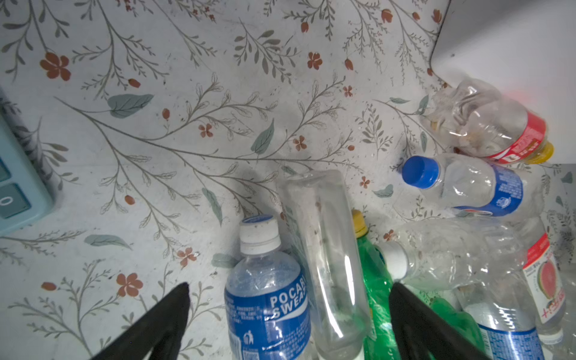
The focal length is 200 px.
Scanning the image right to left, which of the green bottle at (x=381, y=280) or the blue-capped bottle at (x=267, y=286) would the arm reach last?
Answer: the blue-capped bottle
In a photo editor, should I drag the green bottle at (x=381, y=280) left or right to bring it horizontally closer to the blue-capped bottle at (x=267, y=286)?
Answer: left
